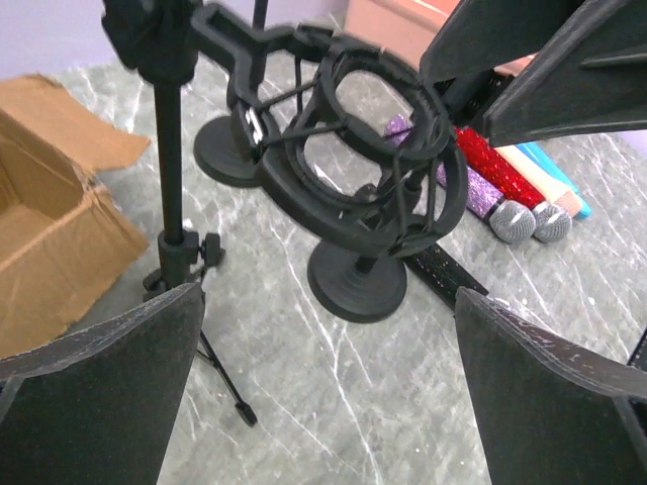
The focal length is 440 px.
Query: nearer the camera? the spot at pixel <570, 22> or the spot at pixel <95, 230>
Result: the spot at pixel <570, 22>
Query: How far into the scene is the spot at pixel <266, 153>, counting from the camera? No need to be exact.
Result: about 5in
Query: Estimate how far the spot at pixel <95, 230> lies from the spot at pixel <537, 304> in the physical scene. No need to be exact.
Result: about 19in
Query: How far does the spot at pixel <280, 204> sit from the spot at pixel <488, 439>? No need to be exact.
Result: about 4in
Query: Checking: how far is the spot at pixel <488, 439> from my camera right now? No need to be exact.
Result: about 4in
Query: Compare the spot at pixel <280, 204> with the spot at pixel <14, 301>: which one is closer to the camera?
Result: the spot at pixel <280, 204>
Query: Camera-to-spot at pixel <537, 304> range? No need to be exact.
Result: about 20in
